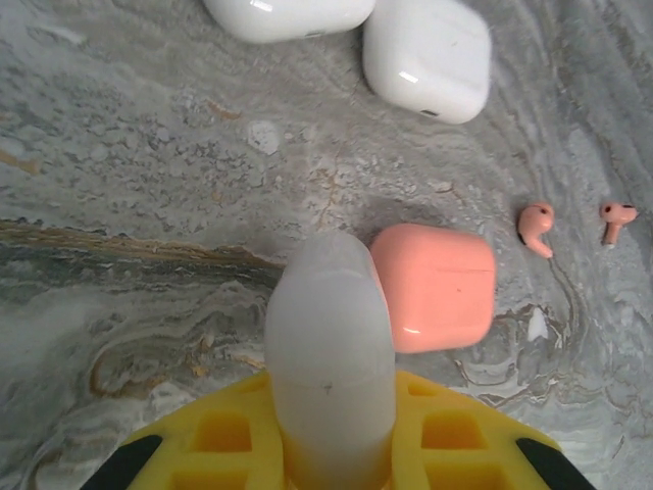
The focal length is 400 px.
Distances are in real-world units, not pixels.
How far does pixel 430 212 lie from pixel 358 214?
39 millimetres

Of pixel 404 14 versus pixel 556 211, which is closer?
pixel 404 14

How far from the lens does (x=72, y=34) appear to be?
3.63 inches

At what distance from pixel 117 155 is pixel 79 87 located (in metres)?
0.017

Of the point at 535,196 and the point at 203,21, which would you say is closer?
the point at 203,21

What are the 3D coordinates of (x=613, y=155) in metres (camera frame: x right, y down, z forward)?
(0.203, -0.065, 0.284)

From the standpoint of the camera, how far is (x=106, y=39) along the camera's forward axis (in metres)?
0.096

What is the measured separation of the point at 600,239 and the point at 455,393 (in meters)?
0.251

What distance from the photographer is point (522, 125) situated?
21.1 centimetres

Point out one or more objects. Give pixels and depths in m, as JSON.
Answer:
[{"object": "veined marble table", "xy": [153, 153], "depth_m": 0.102}, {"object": "desk", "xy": [133, 153], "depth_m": 0.100}]

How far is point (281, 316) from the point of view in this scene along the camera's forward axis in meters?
0.064

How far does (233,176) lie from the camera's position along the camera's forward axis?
4.53 inches

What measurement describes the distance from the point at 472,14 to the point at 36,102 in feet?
0.483

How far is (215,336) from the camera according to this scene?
0.111 m

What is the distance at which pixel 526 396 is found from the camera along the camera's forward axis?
0.682 feet

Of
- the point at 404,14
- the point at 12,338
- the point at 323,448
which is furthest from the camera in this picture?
the point at 404,14

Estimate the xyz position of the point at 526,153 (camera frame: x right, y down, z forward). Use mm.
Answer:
(104, -49, 213)

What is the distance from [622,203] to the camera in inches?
11.56
